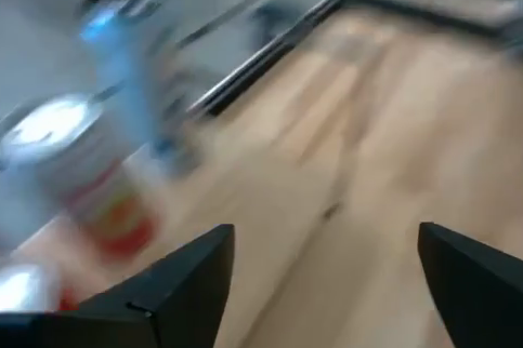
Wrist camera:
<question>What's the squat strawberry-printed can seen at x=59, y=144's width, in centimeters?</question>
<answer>I'd say 5.0 centimeters.</answer>
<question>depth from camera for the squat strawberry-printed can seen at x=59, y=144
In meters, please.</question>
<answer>0.191 meters or so.</answer>
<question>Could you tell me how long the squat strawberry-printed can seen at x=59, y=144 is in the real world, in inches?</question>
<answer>Looks like 4.8 inches.</answer>
